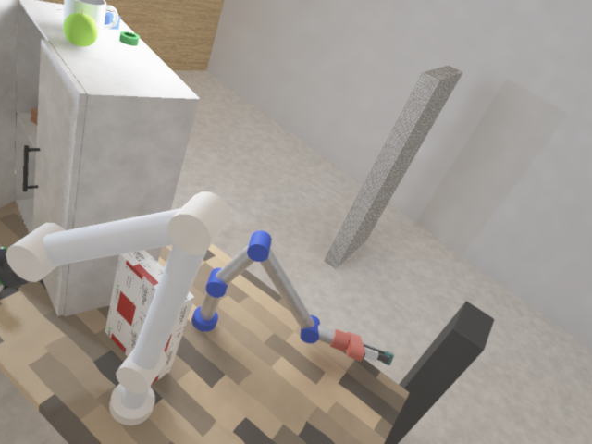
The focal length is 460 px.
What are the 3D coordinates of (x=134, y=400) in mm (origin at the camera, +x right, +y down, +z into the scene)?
(-359, 396, 1012)

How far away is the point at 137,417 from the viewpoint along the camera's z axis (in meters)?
1.024

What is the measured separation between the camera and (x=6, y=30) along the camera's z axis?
1.128 meters

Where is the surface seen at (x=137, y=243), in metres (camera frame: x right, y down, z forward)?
(-0.264, 0.036, 0.758)

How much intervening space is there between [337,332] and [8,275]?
858mm

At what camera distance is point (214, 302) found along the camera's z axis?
1.273 metres

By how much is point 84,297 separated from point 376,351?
0.817 m

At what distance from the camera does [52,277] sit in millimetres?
1173

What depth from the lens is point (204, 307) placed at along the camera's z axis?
4.233 ft

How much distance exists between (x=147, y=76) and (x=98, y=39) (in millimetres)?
194

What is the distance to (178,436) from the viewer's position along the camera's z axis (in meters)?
1.059

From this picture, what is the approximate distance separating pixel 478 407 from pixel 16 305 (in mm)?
2370

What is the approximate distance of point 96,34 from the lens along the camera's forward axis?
3.307 ft

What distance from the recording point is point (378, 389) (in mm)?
1392

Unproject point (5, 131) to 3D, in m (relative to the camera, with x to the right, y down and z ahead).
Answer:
(-0.832, -0.258, 1.281)

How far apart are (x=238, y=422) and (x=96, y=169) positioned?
0.692m

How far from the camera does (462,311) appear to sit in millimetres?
1709
